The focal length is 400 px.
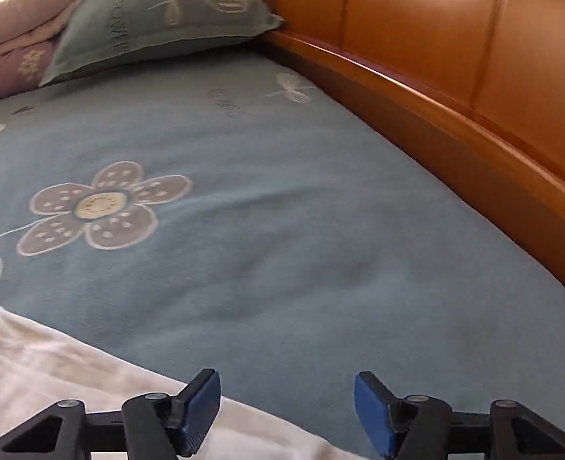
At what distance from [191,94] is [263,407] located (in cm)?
48.6

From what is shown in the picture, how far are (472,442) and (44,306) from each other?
254mm

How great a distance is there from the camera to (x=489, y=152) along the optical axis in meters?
0.30

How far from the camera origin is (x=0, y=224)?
311mm

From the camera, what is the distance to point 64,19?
2.270ft

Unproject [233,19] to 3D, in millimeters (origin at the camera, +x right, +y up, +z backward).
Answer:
(-91, 397, -673)

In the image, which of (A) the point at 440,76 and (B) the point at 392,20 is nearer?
(A) the point at 440,76

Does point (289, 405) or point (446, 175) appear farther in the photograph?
point (446, 175)

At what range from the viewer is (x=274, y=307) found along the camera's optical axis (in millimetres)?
232

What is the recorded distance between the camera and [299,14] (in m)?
0.62

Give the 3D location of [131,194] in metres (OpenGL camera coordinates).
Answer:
(-0.135, 0.035, -0.343)

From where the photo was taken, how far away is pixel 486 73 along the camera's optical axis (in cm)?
31.1

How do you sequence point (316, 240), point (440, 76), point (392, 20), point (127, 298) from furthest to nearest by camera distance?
point (392, 20) → point (440, 76) → point (316, 240) → point (127, 298)

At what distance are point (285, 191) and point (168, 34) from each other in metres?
0.50

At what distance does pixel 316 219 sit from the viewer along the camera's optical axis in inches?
11.87

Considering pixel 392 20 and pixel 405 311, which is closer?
pixel 405 311

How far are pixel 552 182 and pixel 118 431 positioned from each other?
30.0 cm

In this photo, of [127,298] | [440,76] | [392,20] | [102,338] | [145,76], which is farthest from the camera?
[145,76]

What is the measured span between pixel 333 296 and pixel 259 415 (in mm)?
95

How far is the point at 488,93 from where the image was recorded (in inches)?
12.29

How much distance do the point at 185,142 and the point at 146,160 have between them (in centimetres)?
5.1

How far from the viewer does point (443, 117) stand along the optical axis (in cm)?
34.6

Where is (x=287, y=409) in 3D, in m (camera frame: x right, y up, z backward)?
(0.002, -0.084, -0.176)
